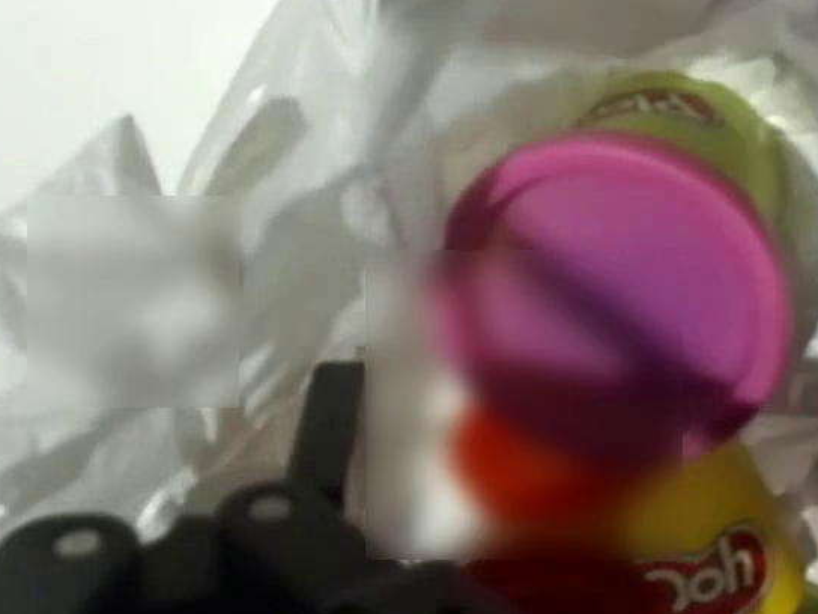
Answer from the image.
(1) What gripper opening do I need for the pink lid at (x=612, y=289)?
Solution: Approx. 0.050 meters
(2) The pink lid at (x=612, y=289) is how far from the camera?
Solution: Approx. 0.153 meters
